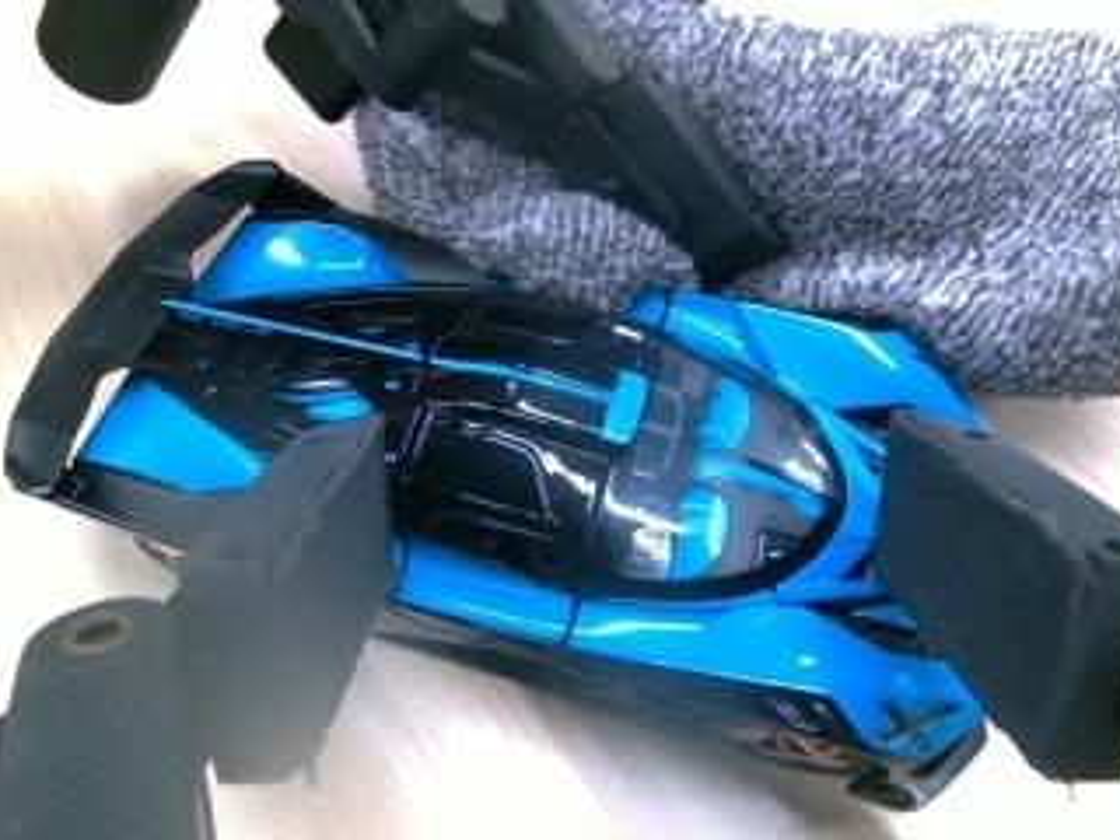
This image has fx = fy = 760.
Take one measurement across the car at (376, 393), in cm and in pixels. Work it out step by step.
Actual span ~ 12.6 cm
Edge pixels: (88, 296), (870, 560)
Span in pixels = sqrt((870 - 88)**2 + (560 - 296)**2) = 825 px
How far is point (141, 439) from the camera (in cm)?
11.2
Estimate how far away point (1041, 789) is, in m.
0.105
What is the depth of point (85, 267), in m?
0.173
